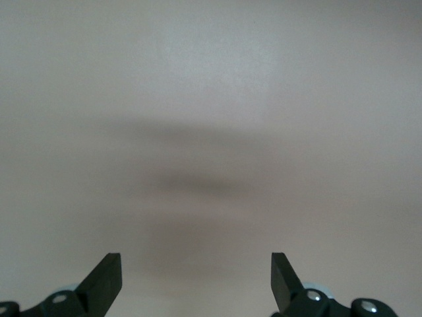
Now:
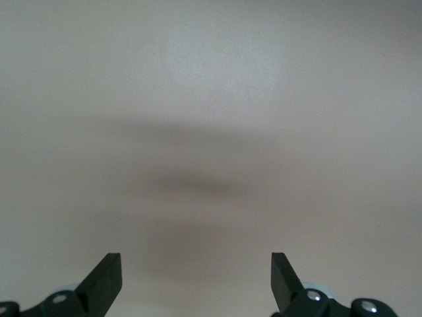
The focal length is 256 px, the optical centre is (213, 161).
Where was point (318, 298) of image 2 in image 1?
on the gripper
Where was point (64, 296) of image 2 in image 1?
on the gripper
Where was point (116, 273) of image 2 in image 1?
on the gripper
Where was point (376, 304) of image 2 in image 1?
on the gripper
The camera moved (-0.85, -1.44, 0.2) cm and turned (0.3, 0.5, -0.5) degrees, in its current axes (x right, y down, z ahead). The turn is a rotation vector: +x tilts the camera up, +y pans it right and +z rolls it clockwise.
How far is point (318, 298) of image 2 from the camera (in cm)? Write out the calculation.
Match in image 1: it moves with the camera, so can't triangulate
Depth ≈ 10.1 cm
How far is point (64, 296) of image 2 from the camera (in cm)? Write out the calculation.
Match in image 1: it moves with the camera, so can't triangulate
Depth ≈ 10.3 cm
